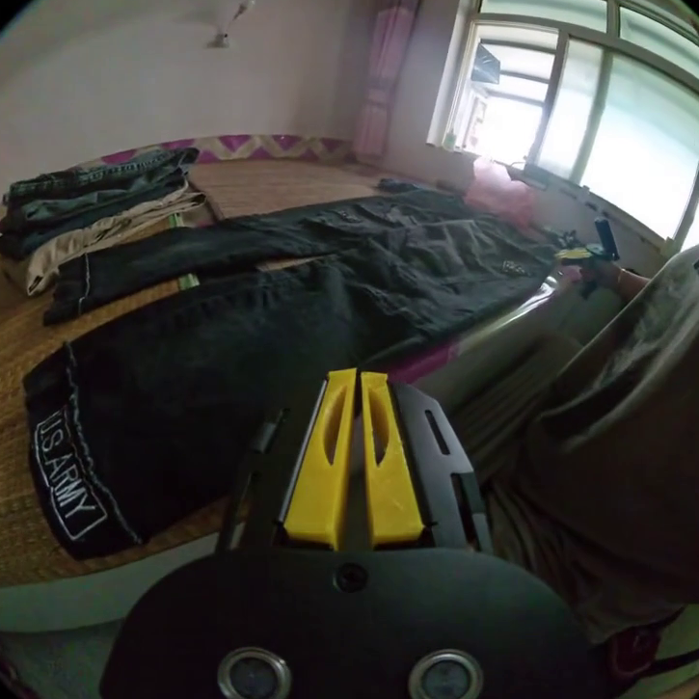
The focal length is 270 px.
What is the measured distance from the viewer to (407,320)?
0.312 meters

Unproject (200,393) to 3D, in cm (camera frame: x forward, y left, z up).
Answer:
(18.6, 11.2, -3.1)

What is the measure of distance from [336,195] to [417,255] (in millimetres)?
618

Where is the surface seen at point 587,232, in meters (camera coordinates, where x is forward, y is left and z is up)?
(1.243, -1.489, 0.779)

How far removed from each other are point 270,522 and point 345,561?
2.3 cm

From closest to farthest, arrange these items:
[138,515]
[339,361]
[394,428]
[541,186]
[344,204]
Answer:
[394,428]
[138,515]
[339,361]
[344,204]
[541,186]

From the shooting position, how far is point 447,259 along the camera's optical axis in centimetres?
48.1

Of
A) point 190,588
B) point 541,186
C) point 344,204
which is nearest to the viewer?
point 190,588

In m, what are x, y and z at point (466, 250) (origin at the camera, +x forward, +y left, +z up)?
(0.538, -0.248, 0.217)

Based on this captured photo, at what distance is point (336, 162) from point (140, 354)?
2480mm

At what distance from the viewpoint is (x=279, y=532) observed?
5.8 cm

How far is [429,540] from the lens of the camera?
0.181ft

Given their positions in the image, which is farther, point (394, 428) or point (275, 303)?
point (275, 303)

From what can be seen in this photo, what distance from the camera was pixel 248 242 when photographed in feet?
1.383

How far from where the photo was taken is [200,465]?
0.160 m

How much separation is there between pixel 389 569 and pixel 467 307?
0.384 metres

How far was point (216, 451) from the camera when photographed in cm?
16.8

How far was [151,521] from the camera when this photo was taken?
135mm

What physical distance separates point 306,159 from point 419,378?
2495 mm

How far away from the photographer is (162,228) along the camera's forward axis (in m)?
0.465

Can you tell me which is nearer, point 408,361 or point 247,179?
point 408,361

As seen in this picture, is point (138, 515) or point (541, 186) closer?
point (138, 515)

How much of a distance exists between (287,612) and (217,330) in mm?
241
